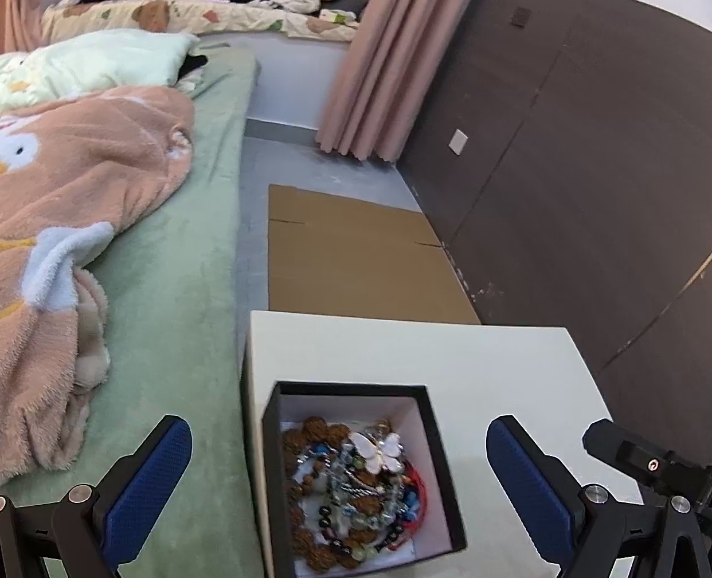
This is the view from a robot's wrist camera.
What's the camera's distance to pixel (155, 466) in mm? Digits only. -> 73
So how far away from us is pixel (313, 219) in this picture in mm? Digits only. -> 1217
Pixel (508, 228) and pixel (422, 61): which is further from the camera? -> pixel (422, 61)
